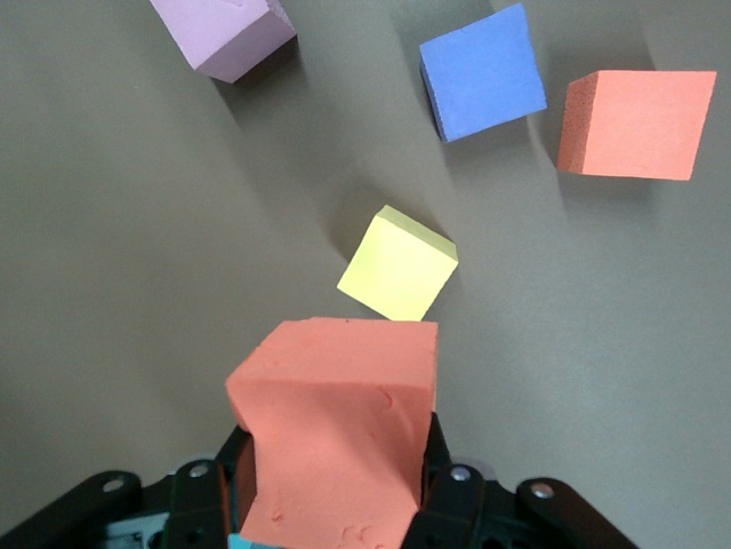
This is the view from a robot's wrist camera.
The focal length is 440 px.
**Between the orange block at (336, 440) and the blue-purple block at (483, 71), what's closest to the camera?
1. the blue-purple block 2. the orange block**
2.

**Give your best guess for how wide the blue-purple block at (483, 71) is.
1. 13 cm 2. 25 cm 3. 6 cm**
3.

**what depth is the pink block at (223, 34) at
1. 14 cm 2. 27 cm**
2.

